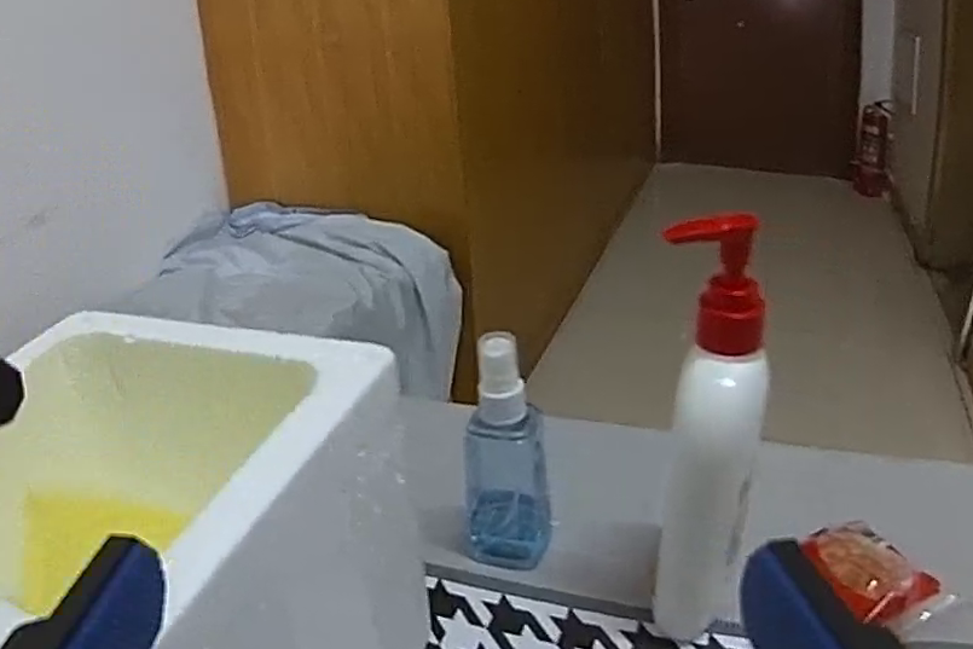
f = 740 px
(1) Is the width of the blue spray bottle at pixel (505, 469) over 2 centimeters? (yes/no)
Solution: yes
(2) which way does the red snack packet need to move to get to the white pump bottle at pixel (711, 457)? left or right?
Solution: left
(3) To end up at the red snack packet, should the blue spray bottle at pixel (505, 469) be nudged left or right?
Solution: right
(4) With respect to the red snack packet, does the white pump bottle at pixel (711, 457) appear down or up in the frame?
Solution: up
(5) Judging by the image, which way, down or up, should the red snack packet go to reach the blue spray bottle at pixel (505, 469)?
Solution: up
